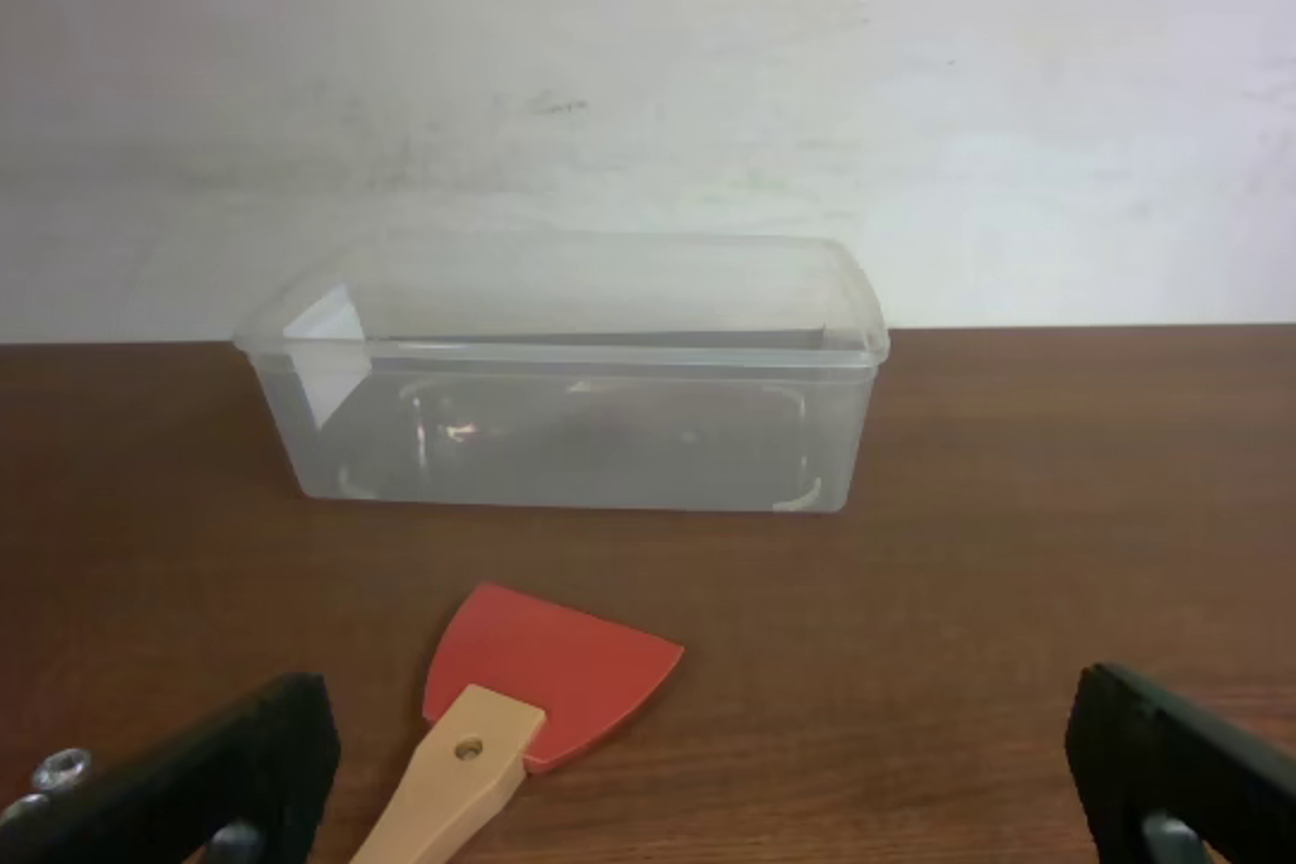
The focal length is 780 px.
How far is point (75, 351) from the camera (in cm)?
58.0
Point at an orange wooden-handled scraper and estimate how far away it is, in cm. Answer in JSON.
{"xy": [543, 673], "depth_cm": 30.0}
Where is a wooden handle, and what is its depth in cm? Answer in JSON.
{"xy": [462, 778], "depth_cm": 25.8}
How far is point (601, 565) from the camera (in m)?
0.377
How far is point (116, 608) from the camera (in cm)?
34.6
